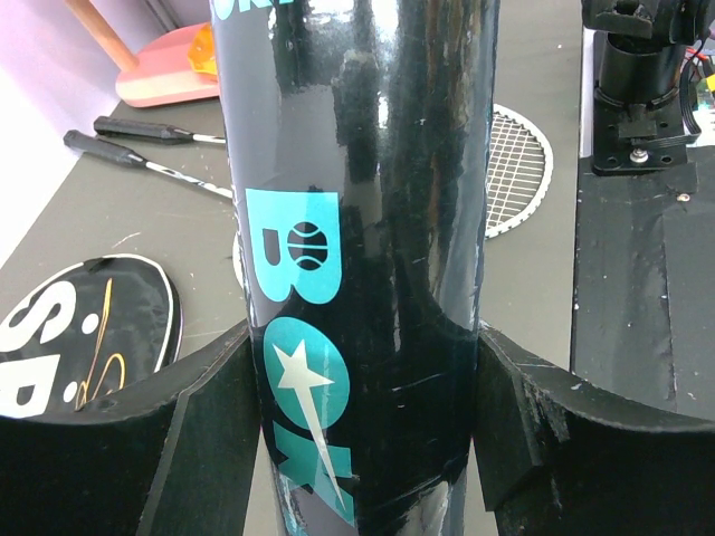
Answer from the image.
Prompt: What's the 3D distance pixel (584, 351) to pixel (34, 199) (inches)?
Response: Roughly 29.2 inches in a straight line.

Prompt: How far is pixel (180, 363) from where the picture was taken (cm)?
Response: Estimated at 10.0 centimetres.

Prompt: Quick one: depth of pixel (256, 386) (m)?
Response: 0.122 metres or so.

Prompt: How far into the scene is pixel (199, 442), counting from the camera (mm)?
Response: It's 85 millimetres away.

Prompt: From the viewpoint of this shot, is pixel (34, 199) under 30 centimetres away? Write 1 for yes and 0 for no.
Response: 0

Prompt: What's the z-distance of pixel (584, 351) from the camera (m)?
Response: Pixel (584, 351) sits about 0.312 metres away.

